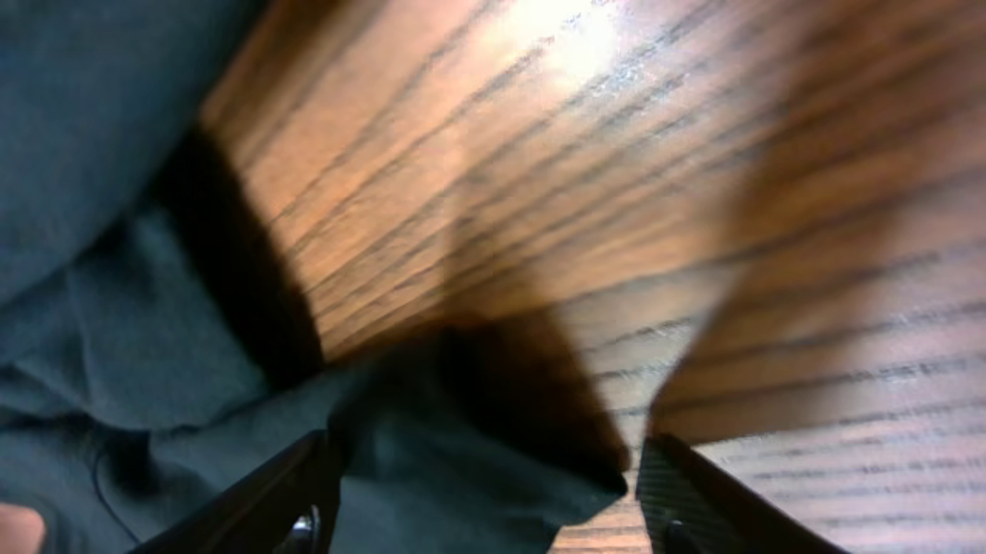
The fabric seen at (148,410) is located 0.091 m from the end effector's fingertips.
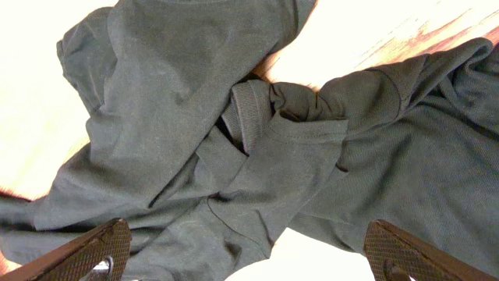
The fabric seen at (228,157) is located 0.114 m from the end effector's fingertips.
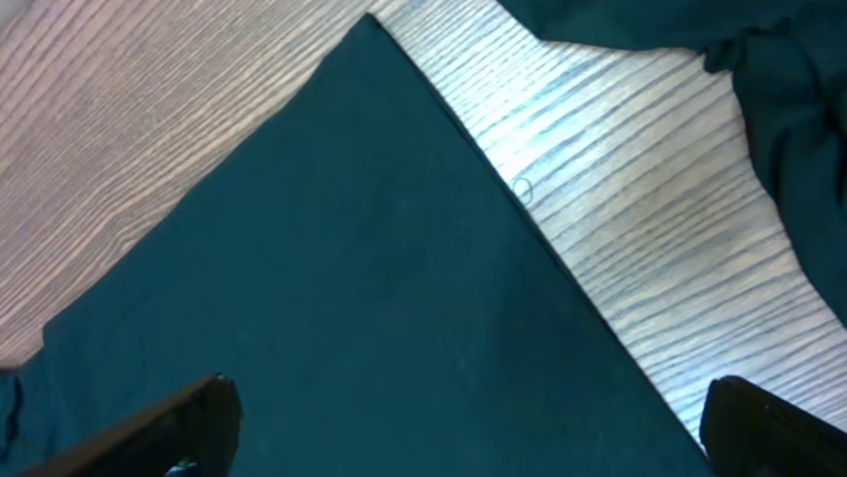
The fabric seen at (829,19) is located 0.236 m from the end effector's fingertips.
